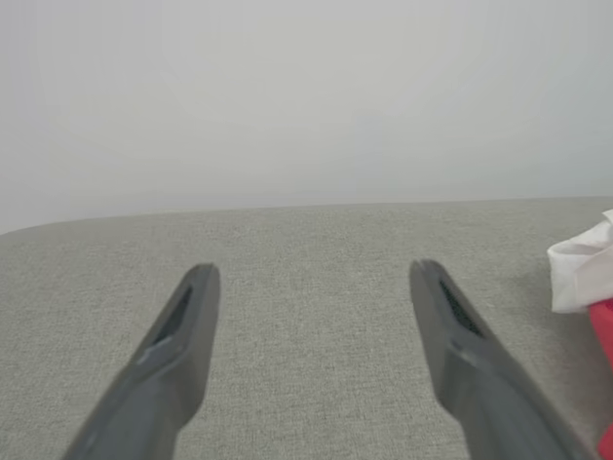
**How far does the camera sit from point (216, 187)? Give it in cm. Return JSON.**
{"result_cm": 62.1}

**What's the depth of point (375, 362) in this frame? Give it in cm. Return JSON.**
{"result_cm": 29.8}

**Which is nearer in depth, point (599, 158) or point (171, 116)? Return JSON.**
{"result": "point (171, 116)"}

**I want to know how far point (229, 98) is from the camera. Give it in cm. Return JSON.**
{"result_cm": 56.0}

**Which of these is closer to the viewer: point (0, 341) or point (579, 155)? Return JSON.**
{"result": "point (0, 341)"}

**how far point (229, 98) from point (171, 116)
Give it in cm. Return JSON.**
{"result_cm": 7.3}

